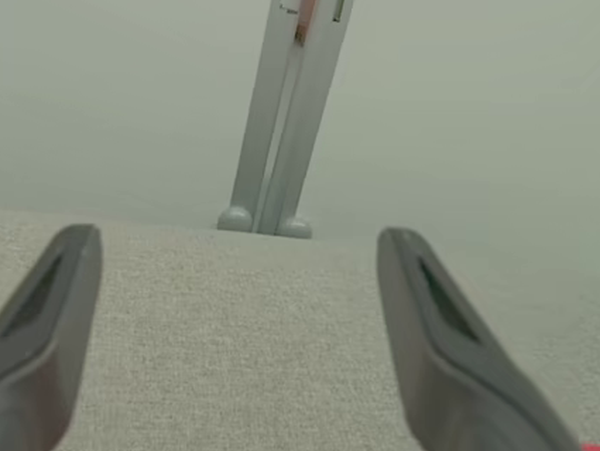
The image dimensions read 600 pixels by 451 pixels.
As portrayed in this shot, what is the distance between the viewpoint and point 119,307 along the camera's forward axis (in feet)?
1.15

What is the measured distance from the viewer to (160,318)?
350 mm

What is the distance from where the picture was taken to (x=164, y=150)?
2.457 feet

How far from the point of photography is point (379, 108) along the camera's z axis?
2.534 ft

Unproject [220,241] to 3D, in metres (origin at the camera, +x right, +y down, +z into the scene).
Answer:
(-0.053, 0.010, 0.463)

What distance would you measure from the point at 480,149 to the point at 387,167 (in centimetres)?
11.1

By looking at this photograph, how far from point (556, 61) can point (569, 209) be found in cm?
19.7

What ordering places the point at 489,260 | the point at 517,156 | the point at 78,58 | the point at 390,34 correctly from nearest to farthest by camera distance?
1. the point at 489,260
2. the point at 78,58
3. the point at 390,34
4. the point at 517,156

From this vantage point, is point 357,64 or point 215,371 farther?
point 357,64

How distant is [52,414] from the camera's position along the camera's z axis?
0.08 meters

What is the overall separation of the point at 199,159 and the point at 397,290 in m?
0.68

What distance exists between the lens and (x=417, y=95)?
2.539 ft

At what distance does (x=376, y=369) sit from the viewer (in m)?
0.35

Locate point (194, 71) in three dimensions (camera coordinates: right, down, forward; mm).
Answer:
(-111, -163, 715)

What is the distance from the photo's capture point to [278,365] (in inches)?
13.33

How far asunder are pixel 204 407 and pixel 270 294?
11.1 cm

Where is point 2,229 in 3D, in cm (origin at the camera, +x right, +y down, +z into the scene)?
(-18.2, 0.2, 40.5)

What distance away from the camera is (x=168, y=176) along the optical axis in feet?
2.51

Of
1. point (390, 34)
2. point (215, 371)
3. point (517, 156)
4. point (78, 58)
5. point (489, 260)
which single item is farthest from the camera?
point (517, 156)

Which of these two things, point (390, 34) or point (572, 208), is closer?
point (390, 34)

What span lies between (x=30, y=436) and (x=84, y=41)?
661 mm

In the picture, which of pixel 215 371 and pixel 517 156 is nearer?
pixel 215 371
